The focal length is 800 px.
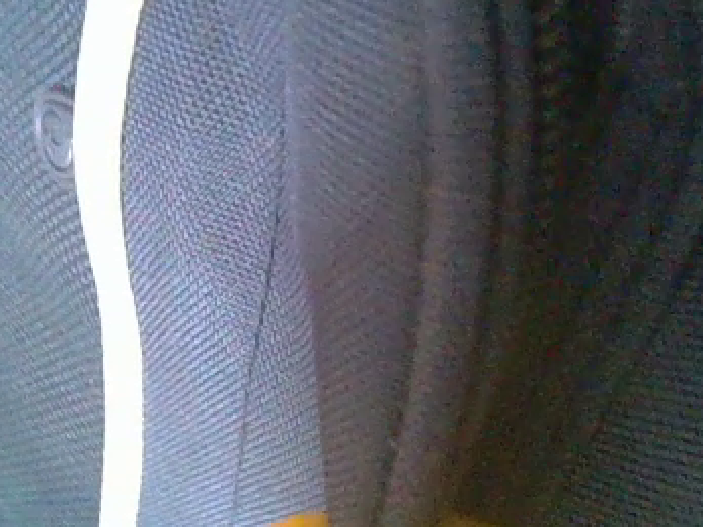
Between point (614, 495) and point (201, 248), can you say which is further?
point (201, 248)

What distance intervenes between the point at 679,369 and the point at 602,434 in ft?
0.03

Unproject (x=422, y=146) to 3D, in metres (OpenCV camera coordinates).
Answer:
(0.006, -0.010, 0.066)

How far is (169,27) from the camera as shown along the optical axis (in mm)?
95

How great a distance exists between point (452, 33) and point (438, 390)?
1.17 inches

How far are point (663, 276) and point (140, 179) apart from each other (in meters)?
0.07

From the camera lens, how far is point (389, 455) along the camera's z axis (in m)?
0.07

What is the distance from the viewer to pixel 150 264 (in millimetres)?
112

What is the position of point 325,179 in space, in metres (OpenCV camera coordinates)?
(-0.002, -0.007, 0.071)

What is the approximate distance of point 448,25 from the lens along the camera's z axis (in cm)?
6.3

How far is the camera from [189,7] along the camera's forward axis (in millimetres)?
91

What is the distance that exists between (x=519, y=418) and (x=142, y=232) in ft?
0.19

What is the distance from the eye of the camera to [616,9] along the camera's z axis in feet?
0.22

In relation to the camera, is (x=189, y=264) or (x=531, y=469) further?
(x=189, y=264)

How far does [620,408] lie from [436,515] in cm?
2.0

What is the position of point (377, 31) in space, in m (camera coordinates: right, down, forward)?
(0.002, -0.019, 0.065)

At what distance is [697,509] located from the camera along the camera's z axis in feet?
0.24

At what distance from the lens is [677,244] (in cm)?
6.9

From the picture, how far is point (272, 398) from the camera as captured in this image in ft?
0.33
